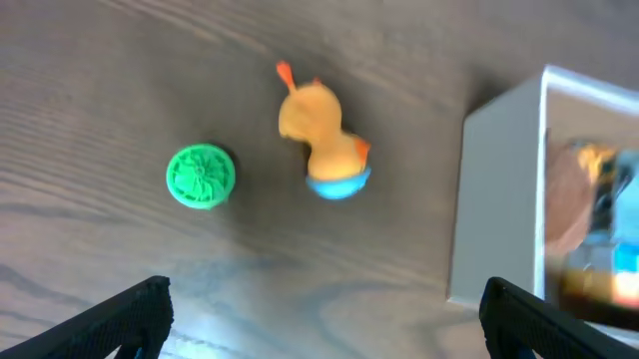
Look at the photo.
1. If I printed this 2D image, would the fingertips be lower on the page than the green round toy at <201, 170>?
Yes.
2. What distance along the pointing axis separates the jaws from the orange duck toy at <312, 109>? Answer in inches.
Roughly 7.4 inches.
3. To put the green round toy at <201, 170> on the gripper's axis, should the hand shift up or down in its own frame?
Down.
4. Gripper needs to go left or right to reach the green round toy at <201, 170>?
Left.
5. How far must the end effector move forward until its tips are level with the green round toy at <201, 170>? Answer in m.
Roughly 0.159 meters.
